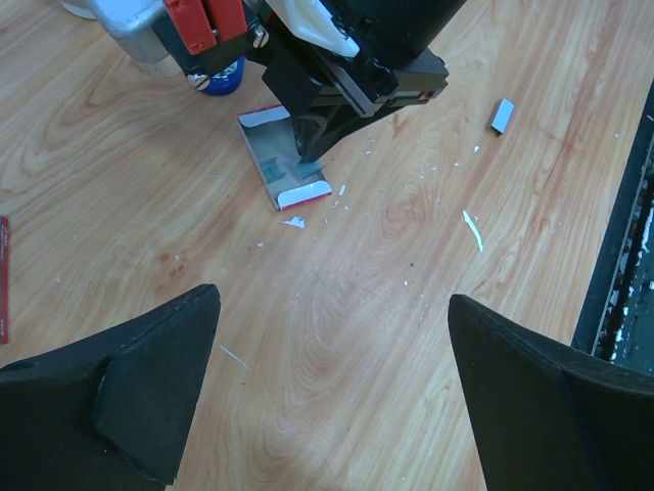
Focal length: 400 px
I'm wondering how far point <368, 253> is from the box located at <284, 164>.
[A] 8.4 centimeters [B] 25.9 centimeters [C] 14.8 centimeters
[A] 8.4 centimeters
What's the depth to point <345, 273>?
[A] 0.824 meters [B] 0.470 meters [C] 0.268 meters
[C] 0.268 meters
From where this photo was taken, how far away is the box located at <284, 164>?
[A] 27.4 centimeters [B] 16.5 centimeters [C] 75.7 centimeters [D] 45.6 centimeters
[A] 27.4 centimeters
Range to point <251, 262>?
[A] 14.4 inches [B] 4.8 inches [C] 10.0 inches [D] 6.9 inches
[C] 10.0 inches
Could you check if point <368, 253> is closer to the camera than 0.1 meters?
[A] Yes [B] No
[B] No
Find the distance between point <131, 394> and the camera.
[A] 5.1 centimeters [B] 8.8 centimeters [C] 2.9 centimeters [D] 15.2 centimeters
[B] 8.8 centimeters
